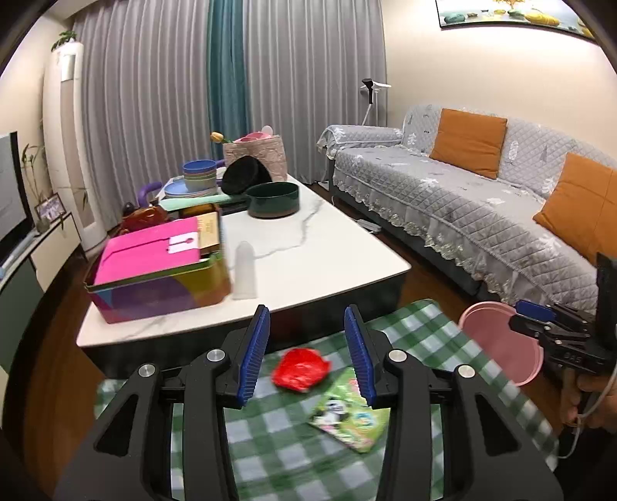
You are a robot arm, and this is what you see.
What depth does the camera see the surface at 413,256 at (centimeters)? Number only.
112
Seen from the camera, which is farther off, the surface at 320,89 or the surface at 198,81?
surface at 320,89
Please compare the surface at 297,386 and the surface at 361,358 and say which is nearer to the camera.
surface at 361,358
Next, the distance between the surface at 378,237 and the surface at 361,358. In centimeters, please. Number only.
127
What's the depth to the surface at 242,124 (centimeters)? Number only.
172
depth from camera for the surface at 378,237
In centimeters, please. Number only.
129
